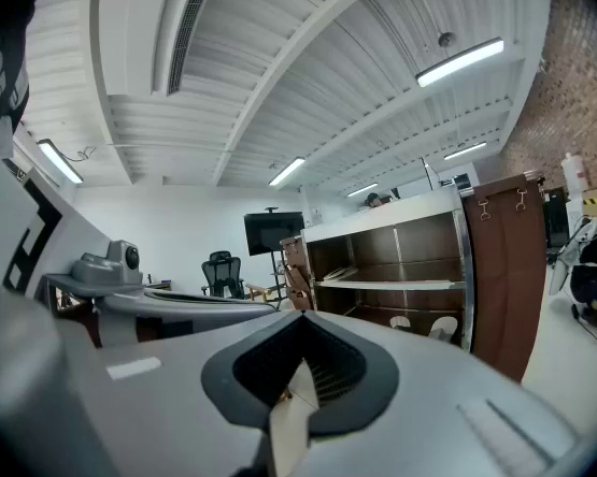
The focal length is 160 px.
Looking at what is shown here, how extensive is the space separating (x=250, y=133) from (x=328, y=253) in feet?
7.84

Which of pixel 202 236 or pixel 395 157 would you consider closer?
pixel 202 236

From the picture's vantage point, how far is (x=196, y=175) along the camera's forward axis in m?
3.12

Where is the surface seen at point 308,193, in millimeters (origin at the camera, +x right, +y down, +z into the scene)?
(298, -1405, 4960)

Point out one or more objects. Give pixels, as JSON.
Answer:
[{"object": "slippers", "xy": [442, 327]}]

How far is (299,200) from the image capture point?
16.161 ft

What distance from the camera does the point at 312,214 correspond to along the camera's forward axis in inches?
192.17

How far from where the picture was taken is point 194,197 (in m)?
3.13

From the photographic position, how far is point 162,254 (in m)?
2.61

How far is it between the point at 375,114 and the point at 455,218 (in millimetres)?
2392

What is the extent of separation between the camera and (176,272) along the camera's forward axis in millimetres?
2728

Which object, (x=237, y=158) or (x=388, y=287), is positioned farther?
(x=237, y=158)

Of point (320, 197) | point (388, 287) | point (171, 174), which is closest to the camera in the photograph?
point (388, 287)

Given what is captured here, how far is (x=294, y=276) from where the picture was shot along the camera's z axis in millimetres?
983

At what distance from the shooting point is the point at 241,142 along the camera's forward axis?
2.44m

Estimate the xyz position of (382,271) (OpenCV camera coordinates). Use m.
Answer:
(0.455, 0.182, 0.811)

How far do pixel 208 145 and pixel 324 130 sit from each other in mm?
2010

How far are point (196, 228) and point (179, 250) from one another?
578 millimetres
